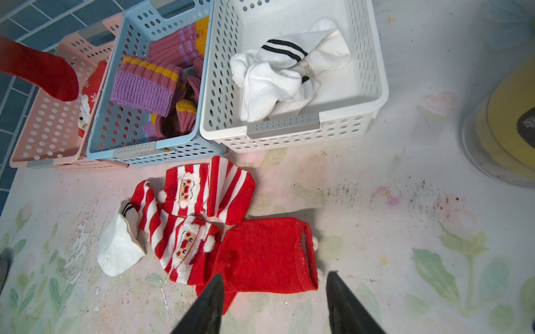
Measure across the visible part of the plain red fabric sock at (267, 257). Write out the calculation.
Actual size ≈ 13.2 cm
Edges: (211, 273), (313, 246)
Size in pixels = √((313 - 211)² + (273 - 246)²) = 106 px
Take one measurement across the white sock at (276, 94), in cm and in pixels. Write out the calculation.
Actual size ≈ 8.1 cm
Edges: (243, 90), (303, 98)
Size in pixels = √((303 - 243)² + (98 - 90)²) = 61 px
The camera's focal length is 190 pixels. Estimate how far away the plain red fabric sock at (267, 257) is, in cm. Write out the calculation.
Depth = focal length · actual size / size in pixels = 190 · 13.2 / 106 = 23.7 cm
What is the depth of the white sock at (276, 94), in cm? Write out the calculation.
Depth = focal length · actual size / size in pixels = 190 · 8.1 / 61 = 25.2 cm
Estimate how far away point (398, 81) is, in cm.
26.3
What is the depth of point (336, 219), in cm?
24.2
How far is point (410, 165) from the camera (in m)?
0.232
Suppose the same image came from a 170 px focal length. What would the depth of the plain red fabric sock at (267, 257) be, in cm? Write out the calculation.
Depth = focal length · actual size / size in pixels = 170 · 13.2 / 106 = 21.2 cm
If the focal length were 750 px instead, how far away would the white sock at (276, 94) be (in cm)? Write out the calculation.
Depth = focal length · actual size / size in pixels = 750 · 8.1 / 61 = 99.6 cm
